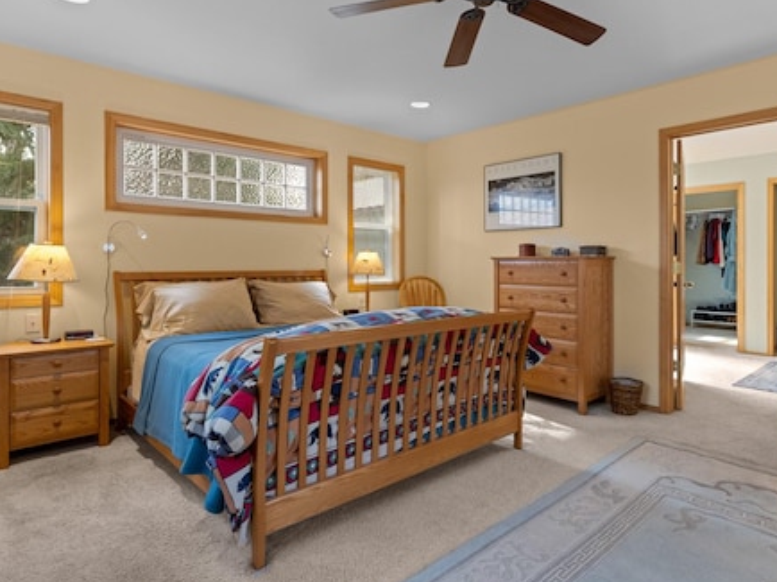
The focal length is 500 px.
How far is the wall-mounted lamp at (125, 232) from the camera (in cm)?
356.4
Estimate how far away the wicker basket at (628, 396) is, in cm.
378.9
